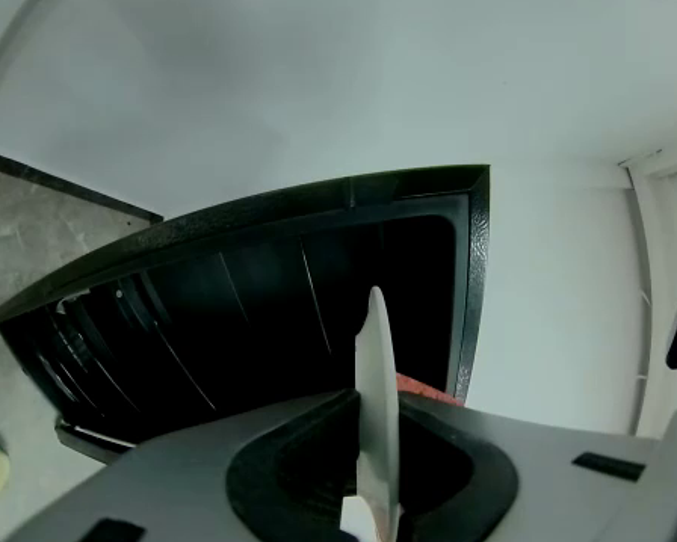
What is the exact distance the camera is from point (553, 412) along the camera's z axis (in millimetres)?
790

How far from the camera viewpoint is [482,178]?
151 mm

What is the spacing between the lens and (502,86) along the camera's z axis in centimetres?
43.7

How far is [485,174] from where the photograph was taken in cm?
14.9

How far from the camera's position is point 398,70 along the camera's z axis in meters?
0.417

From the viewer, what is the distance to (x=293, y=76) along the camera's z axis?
414 mm
